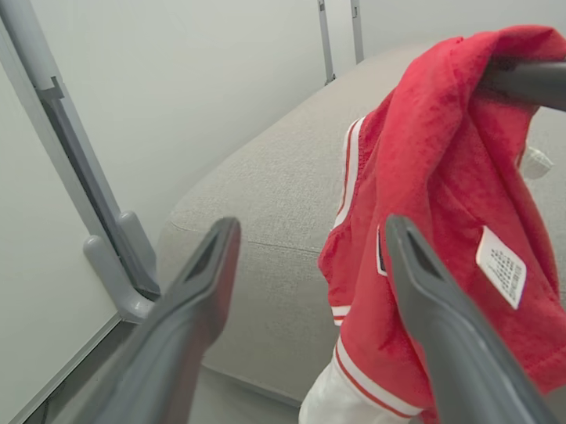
If you measured from the camera, would the spot at pixel (256, 353) or the spot at pixel (289, 38) be closer? Answer: The spot at pixel (256, 353).
Tell me the distance between the camera and the spot at pixel (418, 128). Answer: 141mm.
Where along the depth axis is the spot at pixel (199, 144), counting from the camera? Answer: 907mm.
Quick one: the spot at pixel (508, 232) or the spot at pixel (164, 16), which is farther out from the camera? Answer: The spot at pixel (164, 16).
the depth at the spot at pixel (116, 106)? Answer: 706mm.
